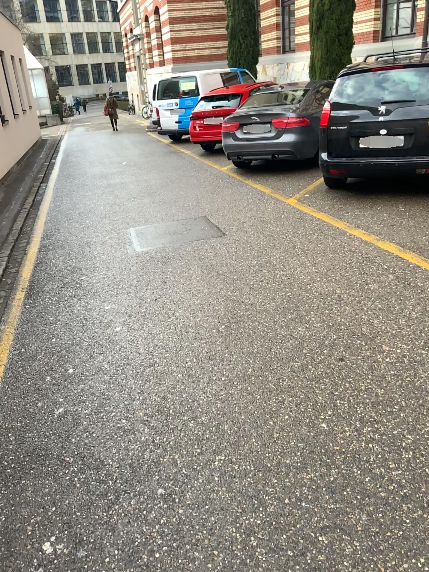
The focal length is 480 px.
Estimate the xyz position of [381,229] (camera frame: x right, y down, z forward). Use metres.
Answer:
(1.67, -0.56, 4.78)

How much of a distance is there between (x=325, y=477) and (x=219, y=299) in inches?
74.8

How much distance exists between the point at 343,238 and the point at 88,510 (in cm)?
348

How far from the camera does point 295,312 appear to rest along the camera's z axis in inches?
133

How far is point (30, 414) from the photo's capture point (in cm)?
261

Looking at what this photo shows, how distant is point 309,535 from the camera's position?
1749mm

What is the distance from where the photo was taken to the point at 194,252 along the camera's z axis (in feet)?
15.6

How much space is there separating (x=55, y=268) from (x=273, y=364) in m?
2.76

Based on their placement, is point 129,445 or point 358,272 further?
point 358,272

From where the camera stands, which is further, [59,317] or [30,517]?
[59,317]

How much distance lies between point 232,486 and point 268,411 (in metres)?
0.50

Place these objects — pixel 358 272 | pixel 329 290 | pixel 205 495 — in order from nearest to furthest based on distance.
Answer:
pixel 205 495, pixel 329 290, pixel 358 272

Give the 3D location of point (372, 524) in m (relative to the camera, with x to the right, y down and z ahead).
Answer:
(0.57, 0.87, 1.75)

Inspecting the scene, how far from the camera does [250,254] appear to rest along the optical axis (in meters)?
4.52

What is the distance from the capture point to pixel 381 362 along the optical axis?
270 cm

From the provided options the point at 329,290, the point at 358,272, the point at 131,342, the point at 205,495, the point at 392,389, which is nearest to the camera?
the point at 205,495

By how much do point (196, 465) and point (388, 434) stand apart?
0.87 meters

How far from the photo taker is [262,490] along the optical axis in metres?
1.95

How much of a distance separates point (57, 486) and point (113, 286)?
225cm

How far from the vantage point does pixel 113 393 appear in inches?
106

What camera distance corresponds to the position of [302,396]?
2.49 m

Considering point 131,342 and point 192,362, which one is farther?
point 131,342

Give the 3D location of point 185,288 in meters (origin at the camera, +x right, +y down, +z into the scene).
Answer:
(-0.24, 0.02, 3.97)
